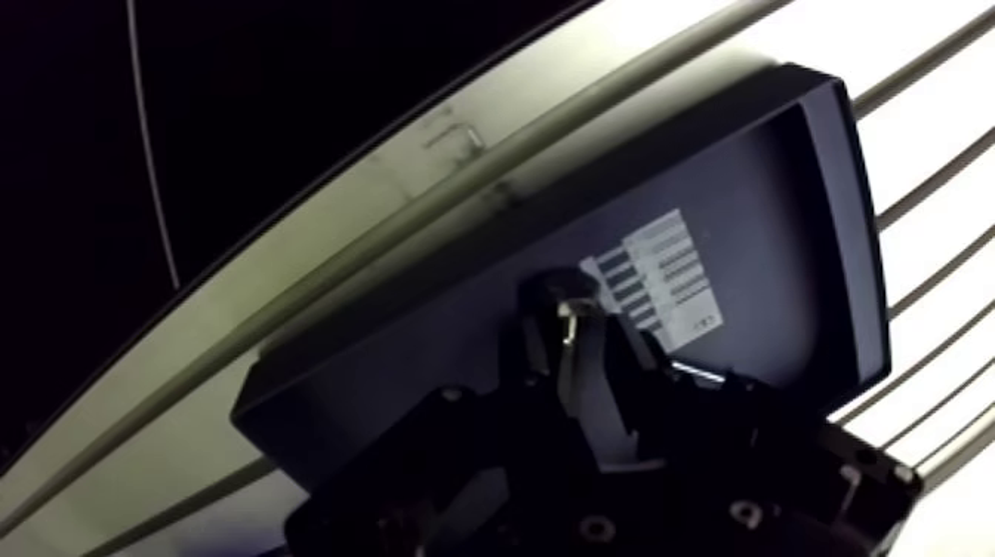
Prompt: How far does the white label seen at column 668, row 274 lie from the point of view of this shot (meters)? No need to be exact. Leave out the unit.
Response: 0.18

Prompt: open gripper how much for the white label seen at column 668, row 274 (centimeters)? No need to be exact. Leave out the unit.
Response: 3

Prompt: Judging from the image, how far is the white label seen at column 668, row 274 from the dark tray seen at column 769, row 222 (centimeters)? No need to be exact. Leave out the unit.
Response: 4

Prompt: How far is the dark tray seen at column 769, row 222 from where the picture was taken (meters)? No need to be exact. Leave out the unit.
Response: 0.17

